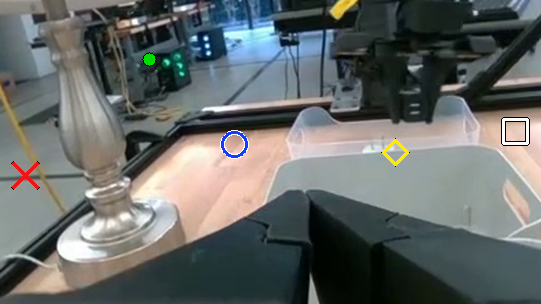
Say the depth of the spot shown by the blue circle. 76.1 centimetres.
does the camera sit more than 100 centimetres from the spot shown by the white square No.
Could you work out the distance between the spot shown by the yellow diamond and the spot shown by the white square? 31.1 centimetres.
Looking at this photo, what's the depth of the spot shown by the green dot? 449.9 centimetres.
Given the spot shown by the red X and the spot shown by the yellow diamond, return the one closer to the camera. The spot shown by the yellow diamond.
